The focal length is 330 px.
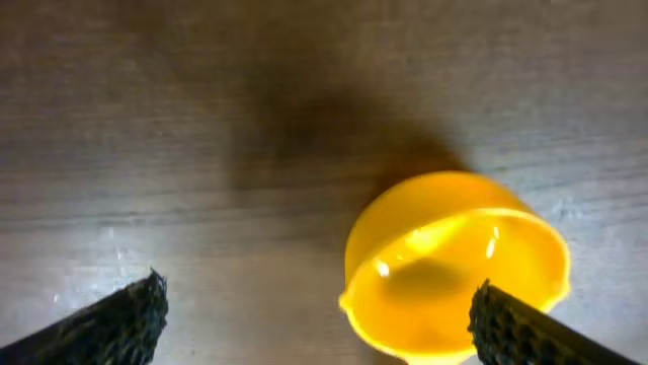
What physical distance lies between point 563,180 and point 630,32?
0.050m

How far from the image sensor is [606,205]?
0.411 ft

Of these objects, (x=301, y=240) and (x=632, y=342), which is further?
(x=632, y=342)

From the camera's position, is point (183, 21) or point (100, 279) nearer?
point (183, 21)

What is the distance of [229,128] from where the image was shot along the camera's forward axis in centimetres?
10.8

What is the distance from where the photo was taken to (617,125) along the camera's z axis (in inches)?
4.45

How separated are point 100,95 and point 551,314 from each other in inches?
7.77

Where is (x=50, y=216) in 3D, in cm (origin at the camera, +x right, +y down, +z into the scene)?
(-9.9, 1.2, 11.7)

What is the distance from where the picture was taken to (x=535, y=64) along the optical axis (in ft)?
0.342

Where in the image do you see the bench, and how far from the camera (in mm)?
(152, 152), 110 mm

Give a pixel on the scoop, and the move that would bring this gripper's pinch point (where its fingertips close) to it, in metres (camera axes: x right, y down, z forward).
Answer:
[457,265], offset (0.051, -0.002, 0.030)

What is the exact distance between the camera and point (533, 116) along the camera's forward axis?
111 mm

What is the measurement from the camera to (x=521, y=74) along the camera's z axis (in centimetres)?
10.5

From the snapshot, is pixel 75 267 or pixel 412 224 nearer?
pixel 412 224

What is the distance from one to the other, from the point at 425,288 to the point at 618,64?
99mm

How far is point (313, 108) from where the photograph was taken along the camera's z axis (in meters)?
0.107

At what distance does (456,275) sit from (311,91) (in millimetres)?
86

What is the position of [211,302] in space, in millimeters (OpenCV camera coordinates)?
(-47, 49, 135)

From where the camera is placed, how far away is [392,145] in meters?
0.112
